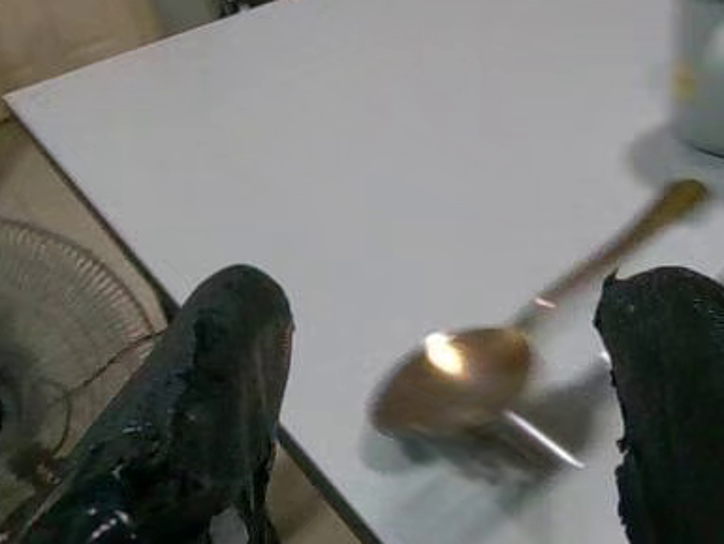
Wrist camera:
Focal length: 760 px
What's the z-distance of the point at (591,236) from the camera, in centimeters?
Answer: 31.3
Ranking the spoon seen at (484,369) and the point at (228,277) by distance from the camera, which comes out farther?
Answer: spoon seen at (484,369)
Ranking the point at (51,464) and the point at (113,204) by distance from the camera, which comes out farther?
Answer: point at (51,464)
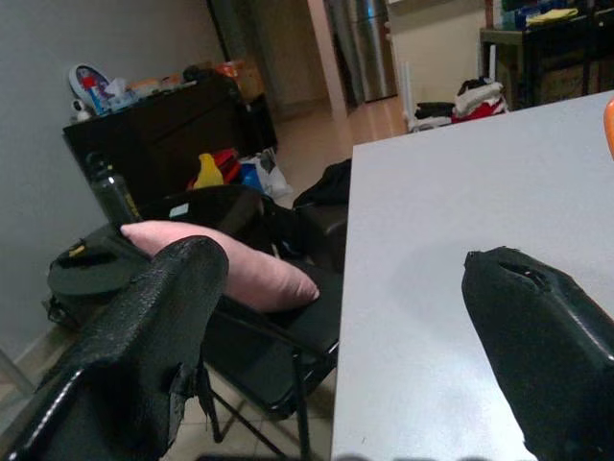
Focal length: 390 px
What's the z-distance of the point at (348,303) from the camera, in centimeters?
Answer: 36.3
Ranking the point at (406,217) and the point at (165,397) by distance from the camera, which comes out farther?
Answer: point at (406,217)
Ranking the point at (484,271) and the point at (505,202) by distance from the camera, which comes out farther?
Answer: point at (505,202)
